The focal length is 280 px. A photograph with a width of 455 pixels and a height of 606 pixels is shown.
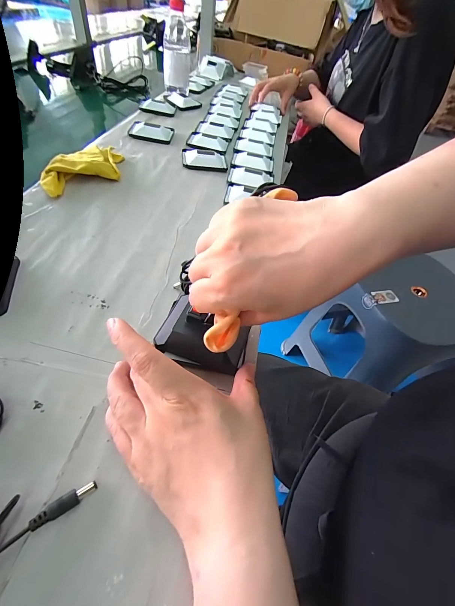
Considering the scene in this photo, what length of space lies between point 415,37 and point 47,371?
0.90 m

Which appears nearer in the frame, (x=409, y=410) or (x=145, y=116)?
(x=409, y=410)

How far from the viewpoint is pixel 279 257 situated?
161mm

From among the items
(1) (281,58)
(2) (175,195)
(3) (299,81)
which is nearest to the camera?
(2) (175,195)

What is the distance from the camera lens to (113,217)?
0.37 m

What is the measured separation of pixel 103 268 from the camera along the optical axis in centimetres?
30.8

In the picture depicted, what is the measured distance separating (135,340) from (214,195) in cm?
32.7

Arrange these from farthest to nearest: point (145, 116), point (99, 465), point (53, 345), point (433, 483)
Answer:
point (145, 116) → point (53, 345) → point (99, 465) → point (433, 483)

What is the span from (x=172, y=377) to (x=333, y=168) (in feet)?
2.88

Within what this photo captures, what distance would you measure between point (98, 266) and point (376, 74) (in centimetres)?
79.3

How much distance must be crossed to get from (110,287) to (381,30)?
0.85 m

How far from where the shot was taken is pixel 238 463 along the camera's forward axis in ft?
0.52

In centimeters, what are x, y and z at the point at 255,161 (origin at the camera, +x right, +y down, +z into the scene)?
(5.2, -26.4, 52.3)

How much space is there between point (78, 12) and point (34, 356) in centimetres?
135.0

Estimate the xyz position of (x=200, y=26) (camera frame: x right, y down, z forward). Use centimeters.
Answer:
(-9.2, -95.0, 96.5)

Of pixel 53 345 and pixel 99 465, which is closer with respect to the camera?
pixel 99 465

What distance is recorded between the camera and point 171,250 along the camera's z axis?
0.35 m

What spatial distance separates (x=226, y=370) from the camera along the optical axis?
245mm

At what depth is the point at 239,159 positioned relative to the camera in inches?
21.17

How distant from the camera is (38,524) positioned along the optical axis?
16.0 cm

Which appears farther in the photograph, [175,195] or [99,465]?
[175,195]

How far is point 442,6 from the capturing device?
56.5cm

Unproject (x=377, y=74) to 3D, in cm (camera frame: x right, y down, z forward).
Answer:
(35.5, -54.0, 66.5)
